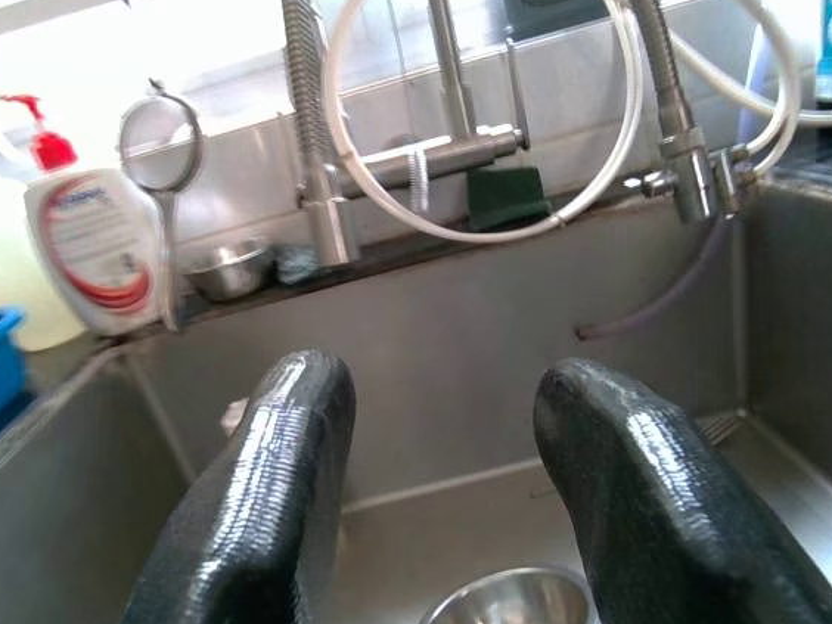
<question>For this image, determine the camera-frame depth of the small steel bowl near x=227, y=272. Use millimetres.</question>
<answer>Estimated at 463 mm.</answer>
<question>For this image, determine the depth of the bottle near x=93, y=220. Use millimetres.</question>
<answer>Estimated at 443 mm.</answer>
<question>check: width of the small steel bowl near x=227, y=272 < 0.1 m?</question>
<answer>yes</answer>
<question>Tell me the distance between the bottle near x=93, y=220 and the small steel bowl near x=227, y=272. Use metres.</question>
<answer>Around 0.105 m.</answer>
